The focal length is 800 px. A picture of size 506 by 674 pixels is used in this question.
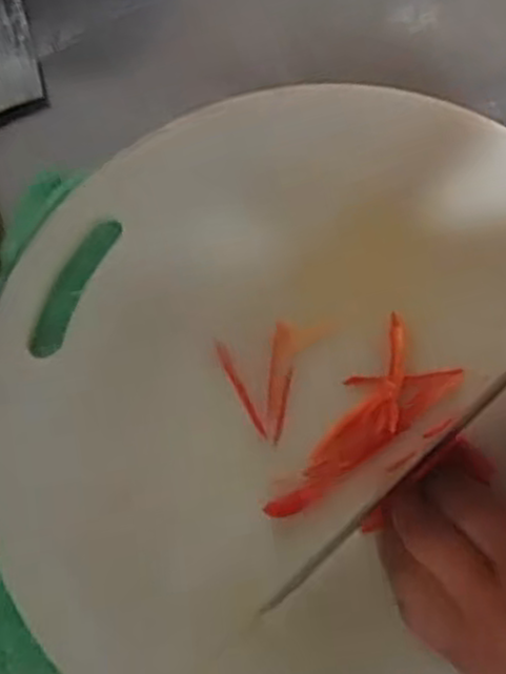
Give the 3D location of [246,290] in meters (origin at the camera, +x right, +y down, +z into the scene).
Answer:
(-0.004, -0.027, 0.453)

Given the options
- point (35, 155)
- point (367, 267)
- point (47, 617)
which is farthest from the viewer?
point (35, 155)

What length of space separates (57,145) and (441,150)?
24.5 cm

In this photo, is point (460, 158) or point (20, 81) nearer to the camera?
point (460, 158)

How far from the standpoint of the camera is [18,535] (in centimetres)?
41.4

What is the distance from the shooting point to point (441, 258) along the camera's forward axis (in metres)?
0.443

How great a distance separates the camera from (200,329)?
1.474ft

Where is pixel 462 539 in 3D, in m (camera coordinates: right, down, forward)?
(0.090, 0.086, 0.350)

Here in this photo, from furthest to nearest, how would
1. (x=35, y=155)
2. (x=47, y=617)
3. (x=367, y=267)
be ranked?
1. (x=35, y=155)
2. (x=367, y=267)
3. (x=47, y=617)

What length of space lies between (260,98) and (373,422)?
0.212 m

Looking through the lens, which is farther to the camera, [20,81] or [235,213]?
[20,81]

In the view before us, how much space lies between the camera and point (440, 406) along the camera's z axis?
423 millimetres

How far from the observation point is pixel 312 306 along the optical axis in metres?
0.449

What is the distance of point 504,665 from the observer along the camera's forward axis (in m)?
0.336

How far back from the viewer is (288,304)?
450 mm

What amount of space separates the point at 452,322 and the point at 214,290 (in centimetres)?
13.4

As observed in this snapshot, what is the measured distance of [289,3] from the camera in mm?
535

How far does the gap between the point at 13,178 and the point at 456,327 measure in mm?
291

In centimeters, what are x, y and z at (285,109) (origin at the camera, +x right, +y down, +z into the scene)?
(2.0, -14.1, 48.2)

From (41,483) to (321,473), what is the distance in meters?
0.144

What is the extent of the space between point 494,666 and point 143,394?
0.214m

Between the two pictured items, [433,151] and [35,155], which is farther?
[35,155]

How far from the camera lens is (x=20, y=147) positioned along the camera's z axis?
0.516 metres
